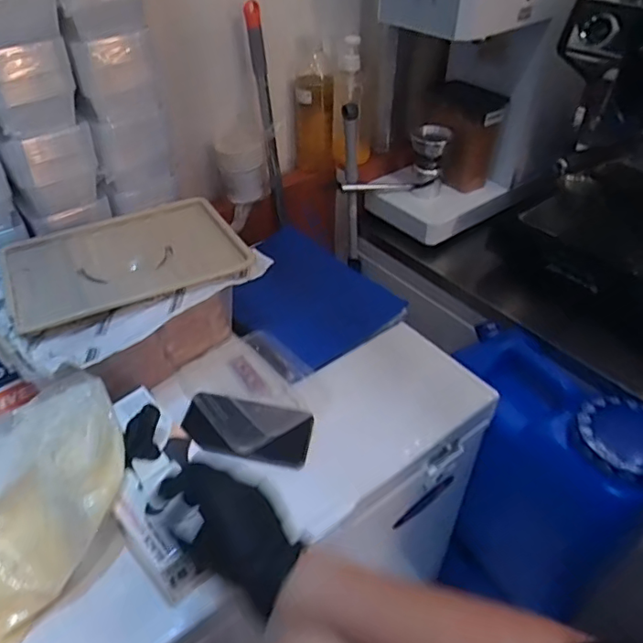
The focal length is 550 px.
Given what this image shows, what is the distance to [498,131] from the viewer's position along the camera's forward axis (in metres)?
1.10

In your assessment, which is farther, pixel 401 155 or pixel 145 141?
pixel 401 155

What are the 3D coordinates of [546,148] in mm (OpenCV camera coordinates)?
(443, -344, 1109)

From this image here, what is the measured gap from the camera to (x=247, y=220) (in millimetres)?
1074

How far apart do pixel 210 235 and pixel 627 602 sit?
91.0 cm

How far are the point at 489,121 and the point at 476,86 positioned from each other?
76 millimetres

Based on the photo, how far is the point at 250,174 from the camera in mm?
1031

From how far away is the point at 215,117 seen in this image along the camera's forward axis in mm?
987

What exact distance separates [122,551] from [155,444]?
0.12 m

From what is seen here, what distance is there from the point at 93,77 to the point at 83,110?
49mm

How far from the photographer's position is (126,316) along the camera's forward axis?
66.6cm

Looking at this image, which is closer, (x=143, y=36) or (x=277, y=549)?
(x=277, y=549)

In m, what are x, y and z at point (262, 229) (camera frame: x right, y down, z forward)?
(-0.120, -0.185, 1.088)

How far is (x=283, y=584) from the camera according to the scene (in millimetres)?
435

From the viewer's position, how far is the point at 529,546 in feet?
3.36

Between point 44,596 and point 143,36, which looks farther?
point 143,36

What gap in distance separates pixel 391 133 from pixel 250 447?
82.7 centimetres

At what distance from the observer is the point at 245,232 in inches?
42.86

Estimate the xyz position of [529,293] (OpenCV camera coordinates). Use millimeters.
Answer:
(385, -55, 1062)

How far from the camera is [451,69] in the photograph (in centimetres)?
112.9

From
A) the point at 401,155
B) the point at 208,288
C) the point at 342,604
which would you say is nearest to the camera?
the point at 342,604

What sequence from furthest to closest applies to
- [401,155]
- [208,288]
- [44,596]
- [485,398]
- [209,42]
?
[401,155] > [209,42] > [485,398] > [208,288] > [44,596]

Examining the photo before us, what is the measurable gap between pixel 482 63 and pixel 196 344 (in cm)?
79.6
